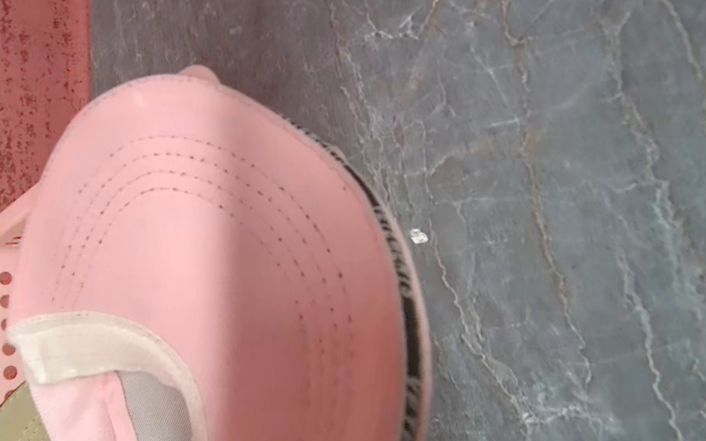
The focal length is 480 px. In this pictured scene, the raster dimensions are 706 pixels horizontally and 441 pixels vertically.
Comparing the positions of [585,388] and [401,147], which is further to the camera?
[401,147]

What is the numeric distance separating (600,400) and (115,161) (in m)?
0.161

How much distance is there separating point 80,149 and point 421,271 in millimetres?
132

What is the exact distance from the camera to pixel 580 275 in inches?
6.65

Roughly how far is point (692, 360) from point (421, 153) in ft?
0.338

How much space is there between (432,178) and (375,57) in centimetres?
5.7

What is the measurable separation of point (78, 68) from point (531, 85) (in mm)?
379

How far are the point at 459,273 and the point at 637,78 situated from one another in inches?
3.04

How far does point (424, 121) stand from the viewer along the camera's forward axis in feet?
0.661

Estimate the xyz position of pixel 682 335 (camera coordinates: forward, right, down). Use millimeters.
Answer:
(155, 90, 31)

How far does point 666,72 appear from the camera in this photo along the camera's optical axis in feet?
0.528

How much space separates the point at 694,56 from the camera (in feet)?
0.518

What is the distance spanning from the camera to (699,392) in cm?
15.2

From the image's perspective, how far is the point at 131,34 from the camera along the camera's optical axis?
33.1 centimetres

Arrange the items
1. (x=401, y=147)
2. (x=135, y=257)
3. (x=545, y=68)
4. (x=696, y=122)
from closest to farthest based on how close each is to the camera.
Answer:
1. (x=135, y=257)
2. (x=696, y=122)
3. (x=545, y=68)
4. (x=401, y=147)

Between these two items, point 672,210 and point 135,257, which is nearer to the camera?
point 135,257

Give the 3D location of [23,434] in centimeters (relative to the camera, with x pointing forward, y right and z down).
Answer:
(21.6, -16.9, 10.4)

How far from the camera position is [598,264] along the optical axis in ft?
0.547

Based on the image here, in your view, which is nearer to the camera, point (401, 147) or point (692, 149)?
point (692, 149)

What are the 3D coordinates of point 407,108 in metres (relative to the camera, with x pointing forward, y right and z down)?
(0.206, 0.020, -0.042)

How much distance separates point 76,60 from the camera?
0.393m

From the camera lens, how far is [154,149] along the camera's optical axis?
0.121 meters

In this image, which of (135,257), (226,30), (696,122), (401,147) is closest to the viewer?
(135,257)
